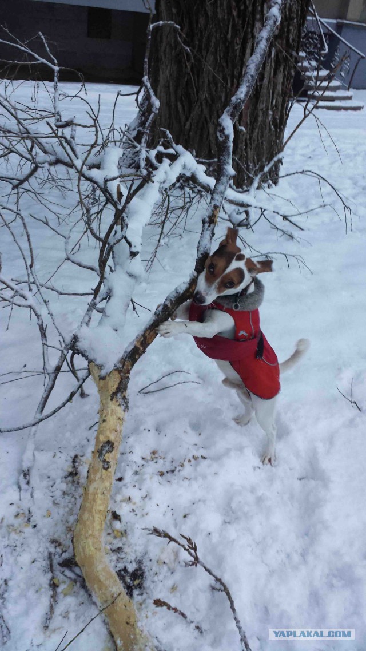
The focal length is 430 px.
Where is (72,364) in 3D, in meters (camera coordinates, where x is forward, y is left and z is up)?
(2.29, 0.59, -0.21)

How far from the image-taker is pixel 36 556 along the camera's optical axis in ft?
6.10

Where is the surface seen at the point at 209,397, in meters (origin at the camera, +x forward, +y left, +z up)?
(2.75, -0.17, -0.46)

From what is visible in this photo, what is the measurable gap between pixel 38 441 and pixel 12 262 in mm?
1995

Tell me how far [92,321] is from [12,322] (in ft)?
1.93

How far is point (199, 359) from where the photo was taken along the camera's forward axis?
302 cm

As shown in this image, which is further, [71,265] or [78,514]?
[71,265]

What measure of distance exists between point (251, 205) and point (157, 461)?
2.05 m

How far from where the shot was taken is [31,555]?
1.86 meters

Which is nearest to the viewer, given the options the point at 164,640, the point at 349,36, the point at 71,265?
the point at 164,640

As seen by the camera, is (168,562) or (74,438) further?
(74,438)

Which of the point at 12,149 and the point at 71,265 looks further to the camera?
the point at 71,265

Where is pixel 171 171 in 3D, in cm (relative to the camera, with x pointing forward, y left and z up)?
(251, 7, 90)

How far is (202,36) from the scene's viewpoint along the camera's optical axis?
407 cm

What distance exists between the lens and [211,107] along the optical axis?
4277 mm

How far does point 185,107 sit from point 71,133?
2.41 m

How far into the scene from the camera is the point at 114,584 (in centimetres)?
170

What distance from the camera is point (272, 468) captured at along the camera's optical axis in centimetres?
235

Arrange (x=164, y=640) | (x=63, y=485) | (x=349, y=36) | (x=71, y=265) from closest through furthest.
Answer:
(x=164, y=640) < (x=63, y=485) < (x=71, y=265) < (x=349, y=36)

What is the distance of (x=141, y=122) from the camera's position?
186 inches

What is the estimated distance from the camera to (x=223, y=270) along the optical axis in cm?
192

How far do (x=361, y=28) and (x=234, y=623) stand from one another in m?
15.6

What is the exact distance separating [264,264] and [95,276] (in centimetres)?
209
